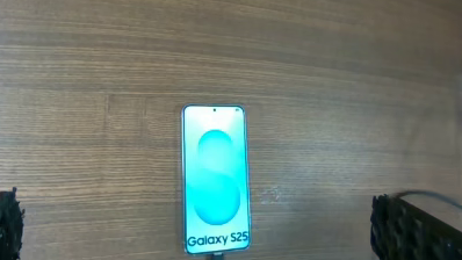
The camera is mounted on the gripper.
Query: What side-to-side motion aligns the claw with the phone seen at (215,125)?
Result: 1.2 cm to the right
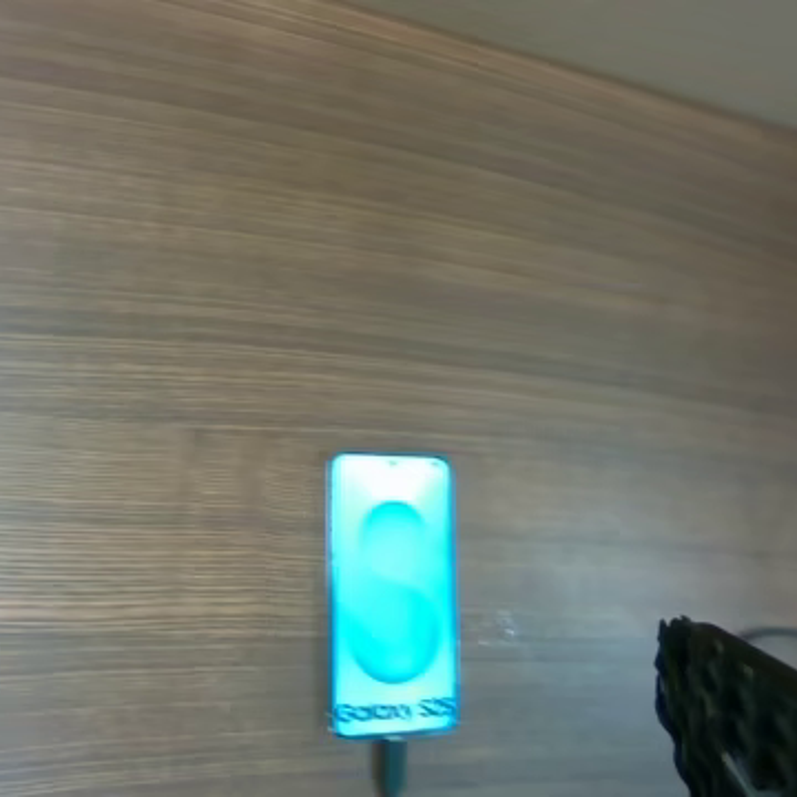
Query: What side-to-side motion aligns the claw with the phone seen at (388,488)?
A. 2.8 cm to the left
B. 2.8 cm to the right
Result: B
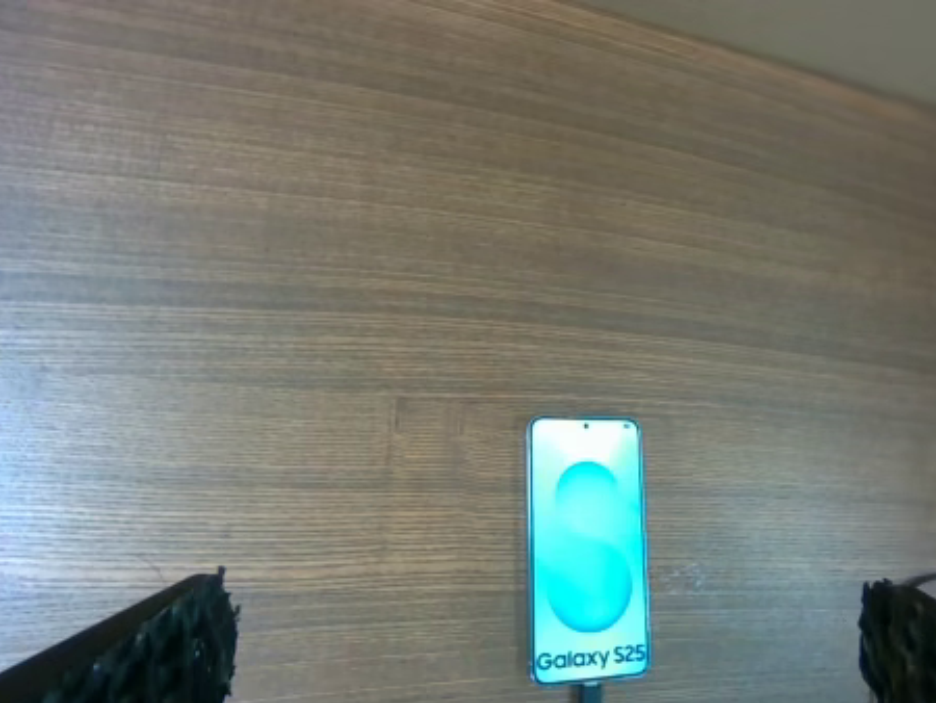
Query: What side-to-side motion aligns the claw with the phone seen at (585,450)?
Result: 1.4 cm to the right
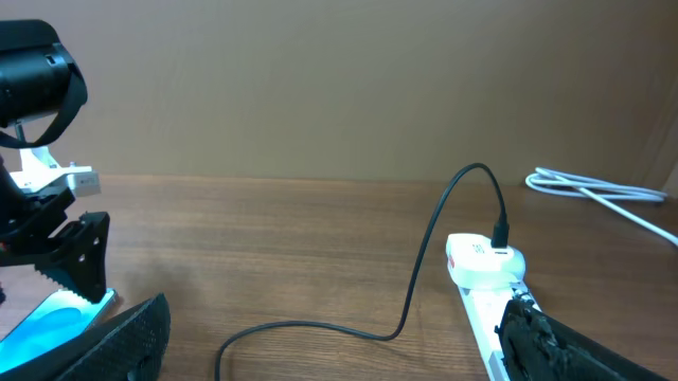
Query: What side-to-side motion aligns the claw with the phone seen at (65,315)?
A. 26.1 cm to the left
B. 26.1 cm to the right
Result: A
